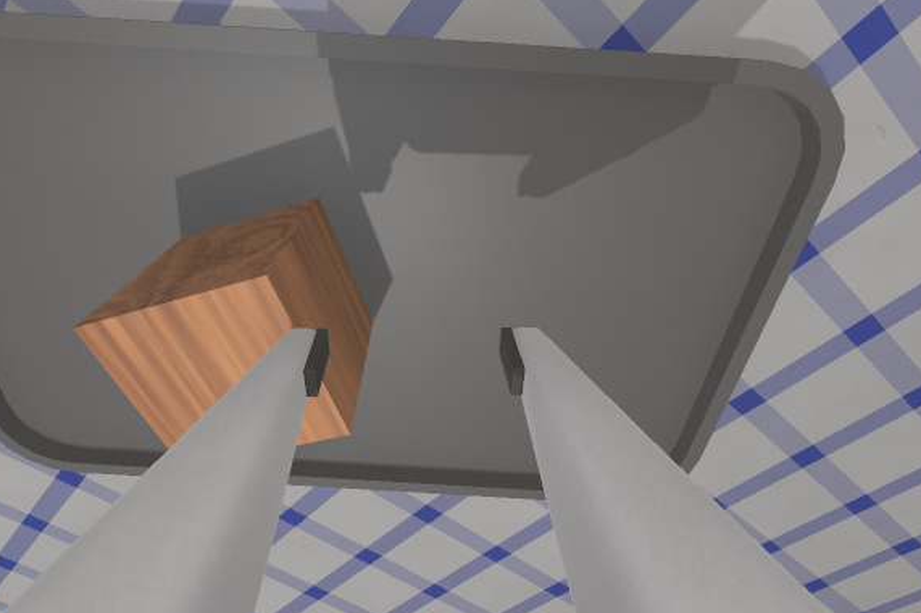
Relative to the jaws and in their own frame, the tray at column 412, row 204 is 0.1 centimeters to the left, 1.5 centimeters up and 4.9 centimeters forward.
To face the cube head-on, the hand should translate 4.0 centimeters to the left and 0.4 centimeters up.
To line the gripper up with pixel column 423, row 597, it should move 0.4 centimeters to the right and 21.0 centimeters down.
The cube sits 9.9 centimeters from the camera.
